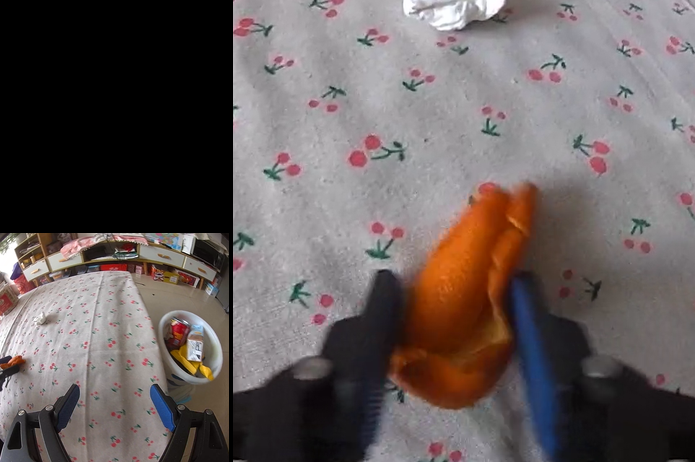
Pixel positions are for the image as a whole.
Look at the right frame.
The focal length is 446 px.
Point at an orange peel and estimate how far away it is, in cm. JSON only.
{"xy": [466, 298], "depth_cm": 10.8}
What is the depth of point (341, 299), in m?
0.123
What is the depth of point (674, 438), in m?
0.062
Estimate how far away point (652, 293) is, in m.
0.133
